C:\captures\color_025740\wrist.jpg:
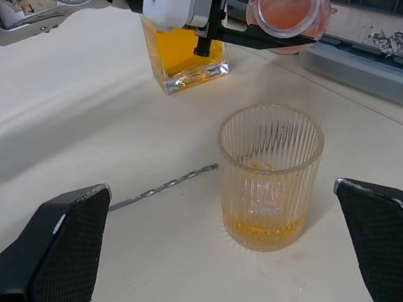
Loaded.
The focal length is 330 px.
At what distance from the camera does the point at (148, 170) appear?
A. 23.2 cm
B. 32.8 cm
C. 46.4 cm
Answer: B
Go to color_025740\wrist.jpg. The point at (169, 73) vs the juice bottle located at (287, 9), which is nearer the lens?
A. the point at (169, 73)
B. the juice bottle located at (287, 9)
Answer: B
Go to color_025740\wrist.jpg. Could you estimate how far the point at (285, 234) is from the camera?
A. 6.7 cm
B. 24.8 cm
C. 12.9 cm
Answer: B
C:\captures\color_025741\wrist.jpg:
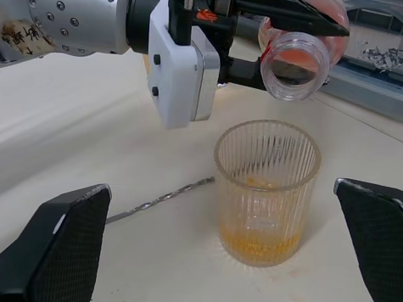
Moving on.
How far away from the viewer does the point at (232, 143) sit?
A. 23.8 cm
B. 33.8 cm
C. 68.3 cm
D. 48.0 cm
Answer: A
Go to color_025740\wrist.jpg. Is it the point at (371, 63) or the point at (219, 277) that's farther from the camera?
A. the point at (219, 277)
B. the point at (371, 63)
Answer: B
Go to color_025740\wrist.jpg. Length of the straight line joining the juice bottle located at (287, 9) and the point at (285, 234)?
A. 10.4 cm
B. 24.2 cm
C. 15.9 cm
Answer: C
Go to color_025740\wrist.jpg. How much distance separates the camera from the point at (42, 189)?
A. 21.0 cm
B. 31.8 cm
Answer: B
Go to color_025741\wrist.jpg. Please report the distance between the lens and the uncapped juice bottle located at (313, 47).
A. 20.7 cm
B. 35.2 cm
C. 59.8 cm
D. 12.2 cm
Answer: A
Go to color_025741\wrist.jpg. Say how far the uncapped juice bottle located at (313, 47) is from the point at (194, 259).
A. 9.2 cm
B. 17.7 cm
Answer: B
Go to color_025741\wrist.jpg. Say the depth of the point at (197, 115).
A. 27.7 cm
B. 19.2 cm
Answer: B
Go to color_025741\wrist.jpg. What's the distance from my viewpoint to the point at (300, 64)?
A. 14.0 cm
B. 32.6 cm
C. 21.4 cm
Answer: C
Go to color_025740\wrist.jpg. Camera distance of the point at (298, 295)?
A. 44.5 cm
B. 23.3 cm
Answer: B
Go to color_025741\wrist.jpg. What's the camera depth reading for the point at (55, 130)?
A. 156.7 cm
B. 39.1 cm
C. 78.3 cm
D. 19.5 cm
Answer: B
